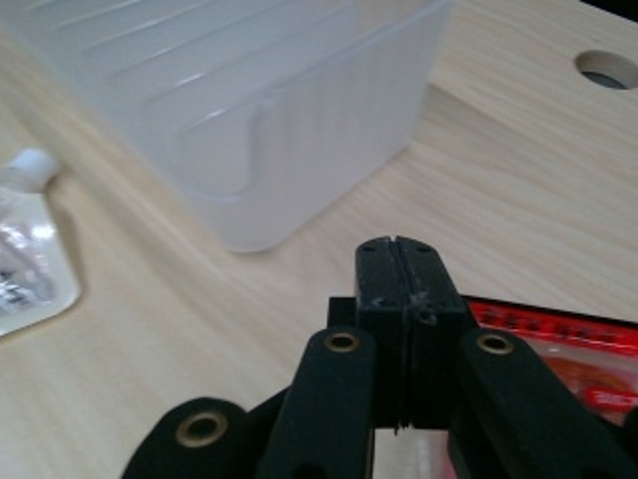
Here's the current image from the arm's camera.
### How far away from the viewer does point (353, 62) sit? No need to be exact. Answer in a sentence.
I'd say 152 millimetres.

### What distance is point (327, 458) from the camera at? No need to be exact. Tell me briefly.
Around 48 millimetres.

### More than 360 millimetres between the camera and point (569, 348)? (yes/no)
No

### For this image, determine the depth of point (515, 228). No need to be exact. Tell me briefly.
216 millimetres from the camera.

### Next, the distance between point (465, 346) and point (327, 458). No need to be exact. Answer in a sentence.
It comes to 31 millimetres.

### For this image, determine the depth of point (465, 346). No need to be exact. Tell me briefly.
Approximately 68 millimetres.

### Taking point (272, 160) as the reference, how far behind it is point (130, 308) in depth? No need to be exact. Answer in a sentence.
I'd say 39 millimetres.

